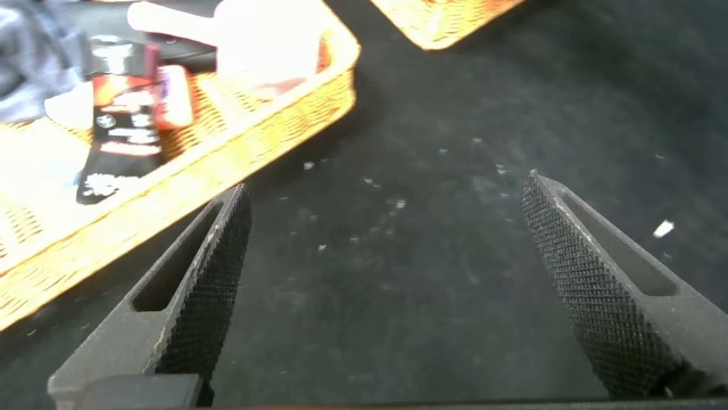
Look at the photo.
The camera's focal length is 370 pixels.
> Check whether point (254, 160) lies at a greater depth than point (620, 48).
no
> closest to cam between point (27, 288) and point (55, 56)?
point (27, 288)
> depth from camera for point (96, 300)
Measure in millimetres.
around 287 millimeters
